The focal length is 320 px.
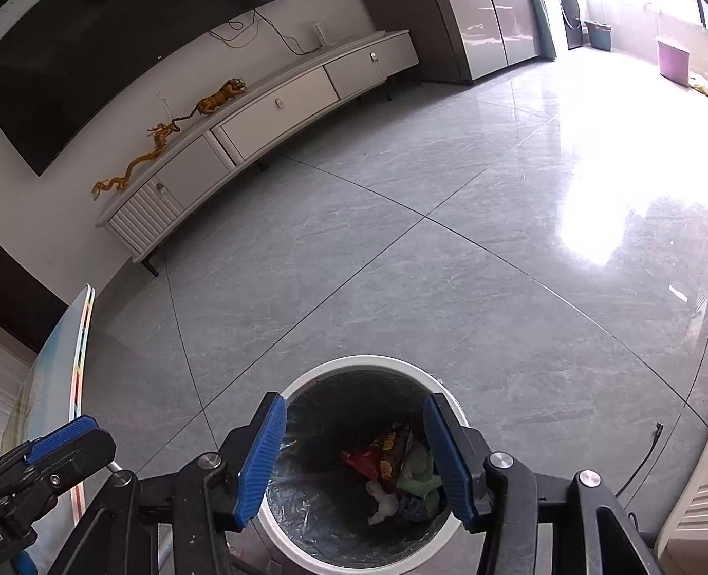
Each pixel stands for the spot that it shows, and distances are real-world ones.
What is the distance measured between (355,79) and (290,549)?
1748 mm

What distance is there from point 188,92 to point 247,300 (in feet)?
3.787

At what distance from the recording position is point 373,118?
142.4cm

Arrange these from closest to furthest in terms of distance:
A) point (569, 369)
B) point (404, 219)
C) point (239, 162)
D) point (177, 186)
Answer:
1. point (569, 369)
2. point (404, 219)
3. point (177, 186)
4. point (239, 162)

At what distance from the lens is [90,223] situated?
1175 mm

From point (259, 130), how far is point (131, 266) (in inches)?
38.65

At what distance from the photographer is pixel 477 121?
44.02 inches

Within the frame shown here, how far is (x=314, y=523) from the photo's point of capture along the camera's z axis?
29.5cm

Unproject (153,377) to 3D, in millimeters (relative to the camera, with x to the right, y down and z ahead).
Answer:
(-679, 287, 882)

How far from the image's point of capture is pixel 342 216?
0.989 metres

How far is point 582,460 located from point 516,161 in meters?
0.882

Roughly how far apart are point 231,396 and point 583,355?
0.805 meters

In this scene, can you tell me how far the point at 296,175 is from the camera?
1.296m

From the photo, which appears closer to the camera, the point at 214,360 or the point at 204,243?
the point at 214,360

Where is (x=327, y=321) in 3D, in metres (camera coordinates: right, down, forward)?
(-0.063, 0.081, 0.752)

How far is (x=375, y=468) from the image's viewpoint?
41.1 centimetres

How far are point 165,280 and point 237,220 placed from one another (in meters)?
0.420

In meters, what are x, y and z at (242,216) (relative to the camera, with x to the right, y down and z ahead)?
(-0.467, -0.304, 1.253)

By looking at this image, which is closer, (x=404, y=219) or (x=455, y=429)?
(x=455, y=429)

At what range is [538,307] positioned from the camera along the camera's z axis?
57.9cm

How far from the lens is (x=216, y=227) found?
1298mm

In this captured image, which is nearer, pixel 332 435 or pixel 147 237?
pixel 332 435

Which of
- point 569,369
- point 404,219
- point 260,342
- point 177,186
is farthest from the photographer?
point 177,186
